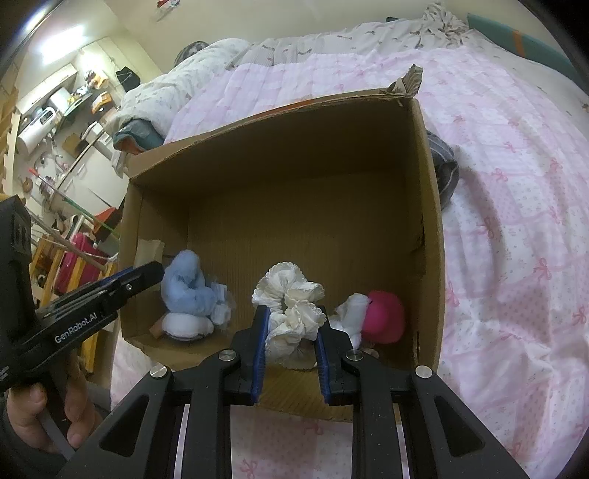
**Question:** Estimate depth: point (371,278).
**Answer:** 191 mm.

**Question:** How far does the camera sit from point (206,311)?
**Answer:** 225 mm.

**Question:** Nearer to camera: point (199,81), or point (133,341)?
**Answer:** Point (133,341).

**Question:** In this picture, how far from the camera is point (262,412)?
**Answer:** 181 mm.

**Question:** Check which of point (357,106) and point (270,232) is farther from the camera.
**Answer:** Point (270,232).

